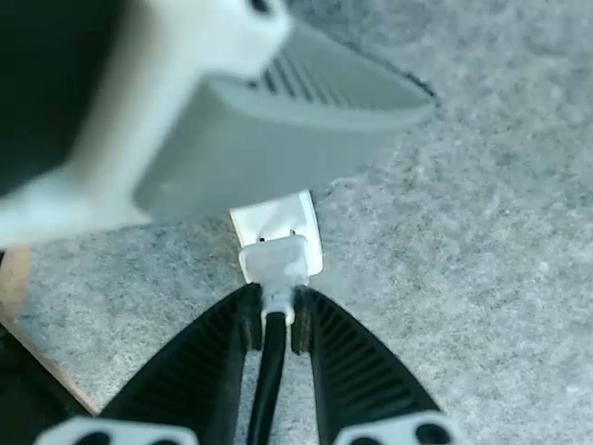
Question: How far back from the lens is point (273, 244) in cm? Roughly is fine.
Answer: 14 centimetres

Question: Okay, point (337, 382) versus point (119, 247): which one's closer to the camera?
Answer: Point (337, 382)

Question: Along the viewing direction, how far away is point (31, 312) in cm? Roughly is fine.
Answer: 18 centimetres

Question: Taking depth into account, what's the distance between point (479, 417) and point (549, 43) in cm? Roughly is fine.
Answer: 17 centimetres

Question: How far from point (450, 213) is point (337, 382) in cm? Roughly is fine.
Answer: 11 centimetres

